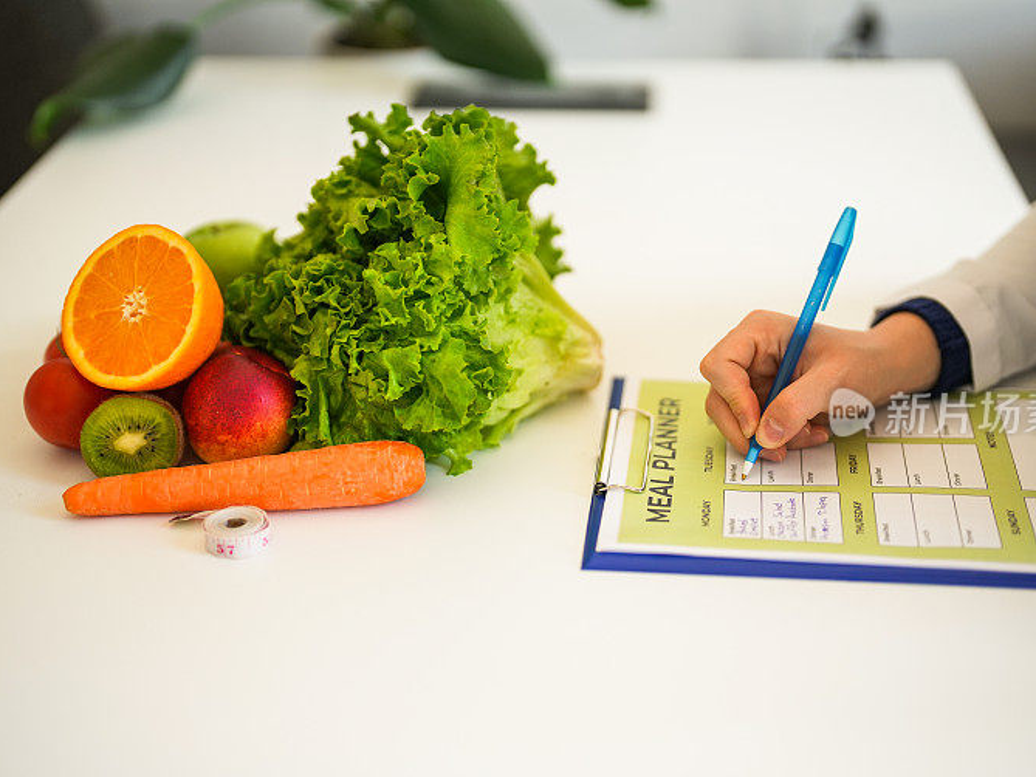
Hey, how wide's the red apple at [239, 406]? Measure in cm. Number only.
5.9
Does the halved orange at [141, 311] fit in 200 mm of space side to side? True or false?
true
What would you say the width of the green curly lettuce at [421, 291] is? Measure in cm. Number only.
16.3
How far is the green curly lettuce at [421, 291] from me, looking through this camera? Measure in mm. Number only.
856
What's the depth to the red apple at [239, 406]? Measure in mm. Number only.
879
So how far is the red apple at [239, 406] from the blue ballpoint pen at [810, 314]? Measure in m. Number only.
0.277
